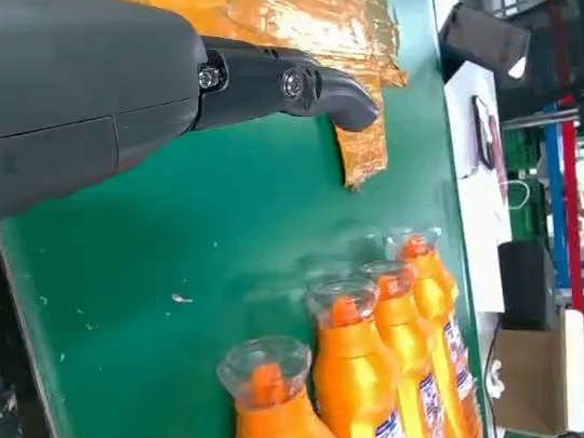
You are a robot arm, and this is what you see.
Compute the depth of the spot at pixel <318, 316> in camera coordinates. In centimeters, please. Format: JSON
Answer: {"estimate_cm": 41.3}
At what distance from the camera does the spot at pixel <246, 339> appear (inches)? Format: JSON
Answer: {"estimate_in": 14.0}
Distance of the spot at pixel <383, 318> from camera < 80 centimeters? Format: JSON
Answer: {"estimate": true}
